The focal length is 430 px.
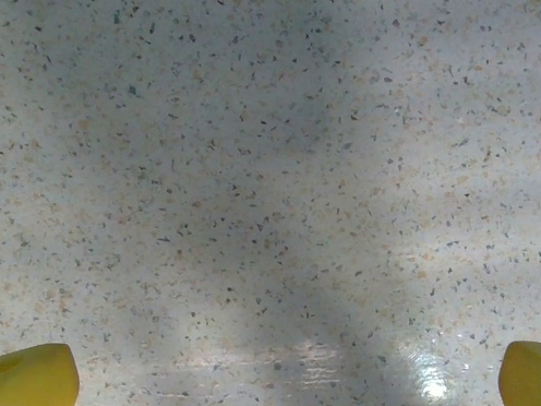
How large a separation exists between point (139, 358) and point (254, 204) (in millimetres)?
93

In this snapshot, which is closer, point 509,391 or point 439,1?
point 509,391

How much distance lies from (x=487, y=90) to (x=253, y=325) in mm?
152

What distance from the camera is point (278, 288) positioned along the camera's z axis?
0.200 metres

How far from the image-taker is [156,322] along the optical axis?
203 millimetres

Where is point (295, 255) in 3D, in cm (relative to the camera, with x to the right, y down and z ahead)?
(1.1, 2.5, 19.8)

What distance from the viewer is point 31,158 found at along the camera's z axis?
0.641 ft

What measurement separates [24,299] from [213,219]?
98 millimetres

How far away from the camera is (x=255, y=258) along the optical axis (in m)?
0.199

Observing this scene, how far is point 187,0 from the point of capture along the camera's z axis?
0.615 feet

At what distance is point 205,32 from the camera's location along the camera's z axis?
0.189 meters

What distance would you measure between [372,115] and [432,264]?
0.075 m

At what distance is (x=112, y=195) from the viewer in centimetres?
19.7

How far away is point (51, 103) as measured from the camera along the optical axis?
0.193 metres

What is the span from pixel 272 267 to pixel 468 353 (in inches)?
4.09

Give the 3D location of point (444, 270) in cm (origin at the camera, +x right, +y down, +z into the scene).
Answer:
(8.2, 3.2, 19.8)

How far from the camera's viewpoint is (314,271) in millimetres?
199

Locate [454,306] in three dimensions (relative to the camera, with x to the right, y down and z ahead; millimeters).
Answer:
(87, 49, 200)

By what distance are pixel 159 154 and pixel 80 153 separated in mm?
36

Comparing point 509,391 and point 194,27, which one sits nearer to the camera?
point 509,391
